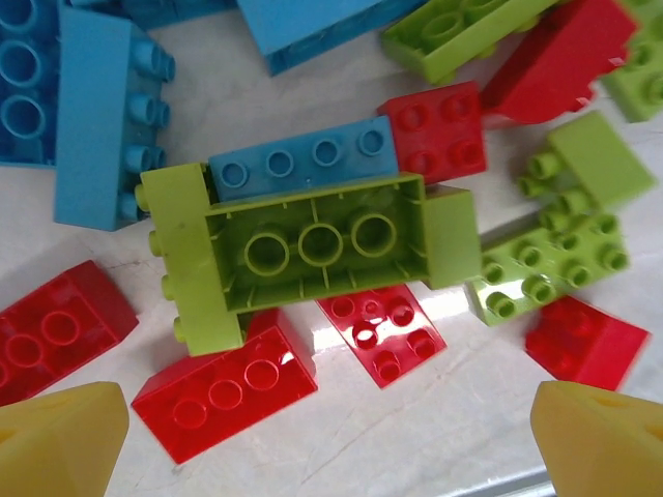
Distance from the claw tips to the blue brick at column 355, row 150 is estimated at 0.08 m.
Compared with the fingertips, the lime green plastic brick at column 535, row 266 sits off to the side by 0.08 m right.
Projected onto the approach axis, the distance from the fingertips to the lime green plastic brick at column 535, row 266 comes to 0.07 m.
